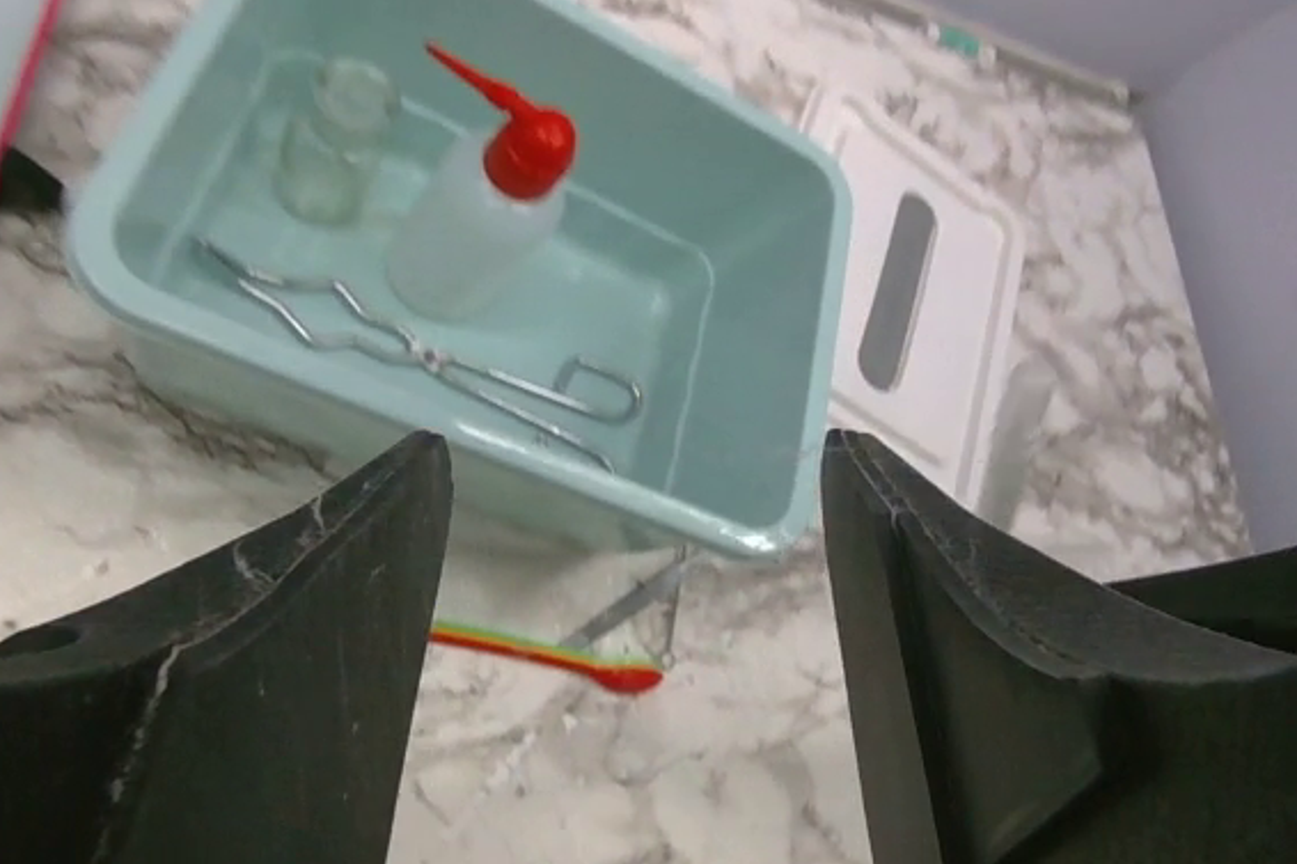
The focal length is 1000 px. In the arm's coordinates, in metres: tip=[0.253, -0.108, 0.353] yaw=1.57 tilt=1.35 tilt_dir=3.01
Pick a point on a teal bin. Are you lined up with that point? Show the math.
Teal bin: pixel (677, 287)
Going straight down, the gripper lands at: (257, 680)
Error right in the image: about 0.190 m
Error up in the image: about 0.225 m
Image right, in the arm's axes = (cos(yaw), sin(yaw)) = (cos(1.57), sin(1.57)) = (0.001, 1.000)
Image up, in the arm's axes = (-sin(yaw), cos(yaw)) = (-1.000, 0.001)
Move = error right * image right + error up * image up = 0.190 * (0.001, 1.000) + 0.225 * (-1.000, 0.001) = (-0.225, 0.190) m
Target = tip + move = (0.253, -0.108) + (-0.225, 0.190) = (0.028, 0.082) m
Length of the move = sqrt((-0.225)^2 + 0.190^2) = 0.294 m
Lined up (within 0.02 m)? 0.294 >= 0.02, so no
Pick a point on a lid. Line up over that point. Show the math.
Lid: pixel (528, 154)
Going straight down, the gripper lands at: (257, 680)
Error right in the image: about 0.049 m
Error up in the image: about 0.193 m
Image right, in the arm's axes = (cos(yaw), sin(yaw)) = (cos(1.57), sin(1.57)) = (0.001, 1.000)
Image up, in the arm's axes = (-sin(yaw), cos(yaw)) = (-1.000, 0.001)
Move = error right * image right + error up * image up = 0.049 * (0.001, 1.000) + 0.193 * (-1.000, 0.001) = (-0.193, 0.049) m
Target = tip + move = (0.253, -0.108) + (-0.193, 0.049) = (0.060, -0.059) m
Length of the move = sqrt((-0.193)^2 + 0.049^2) = 0.199 m
Lined up before the move (within 0.02 m)? 0.199 >= 0.02, so no
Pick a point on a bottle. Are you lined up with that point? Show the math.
Bottle: pixel (489, 211)
Going straight down, the gripper lands at: (257, 680)
Error right in the image: about 0.046 m
Error up in the image: about 0.185 m
Image right, in the arm's axes = (cos(yaw), sin(yaw)) = (cos(1.57), sin(1.57)) = (0.001, 1.000)
Image up, in the arm's axes = (-sin(yaw), cos(yaw)) = (-1.000, 0.001)
Move = error right * image right + error up * image up = 0.046 * (0.001, 1.000) + 0.185 * (-1.000, 0.001) = (-0.185, 0.046) m
Target = tip + move = (0.253, -0.108) + (-0.185, 0.046) = (0.068, -0.062) m
Length of the move = sqrt((-0.185)^2 + 0.046^2) = 0.191 m
Lined up (within 0.02 m)? 0.191 >= 0.02, so no
